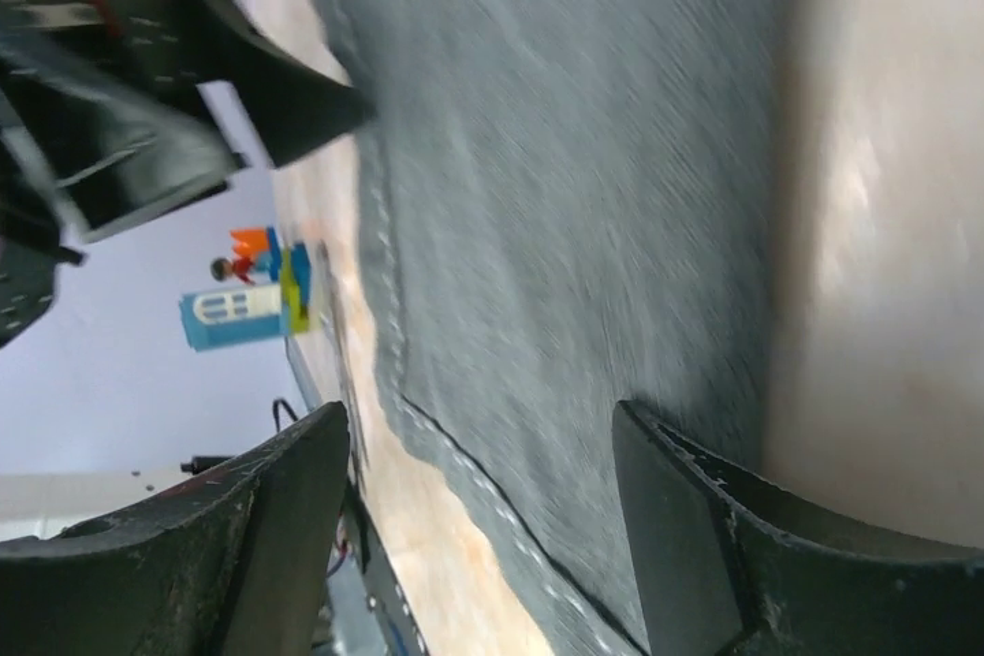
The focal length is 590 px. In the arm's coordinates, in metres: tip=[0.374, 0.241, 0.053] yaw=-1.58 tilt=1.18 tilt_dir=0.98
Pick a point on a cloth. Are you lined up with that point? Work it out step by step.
Cloth: pixel (566, 144)
Spot straight below the gripper: (598, 387)
Offset right in the picture ~ -0.018 m
Offset up in the picture ~ 0.064 m
Picture right, in the arm's axes = (cos(yaw), sin(yaw)) = (cos(-1.58), sin(-1.58)) = (-0.009, -1.000)
Picture up, in the arm's axes = (-sin(yaw), cos(yaw)) = (1.000, -0.009)
Move = offset right * picture right + offset up * picture up = -0.018 * (-0.009, -1.000) + 0.064 * (1.000, -0.009) = (0.064, 0.017) m
Target = tip + move = (0.374, 0.241) + (0.064, 0.017) = (0.438, 0.258) m
Length of the move = sqrt(0.064**2 + 0.017**2) = 0.066 m
Lined up (within 0.02 m)? 0.066 >= 0.02, so no
